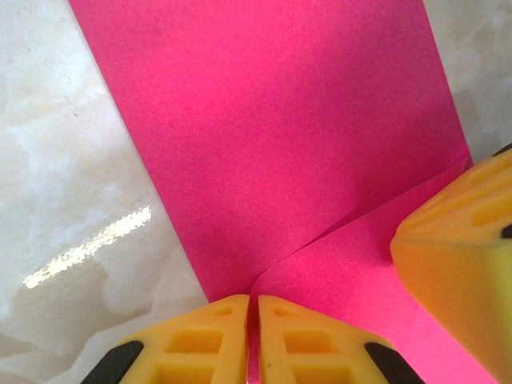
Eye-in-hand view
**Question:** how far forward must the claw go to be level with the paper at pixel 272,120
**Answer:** 2 centimetres

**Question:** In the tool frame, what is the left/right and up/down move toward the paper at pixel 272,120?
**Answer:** 1 centimetre to the right, 5 centimetres up

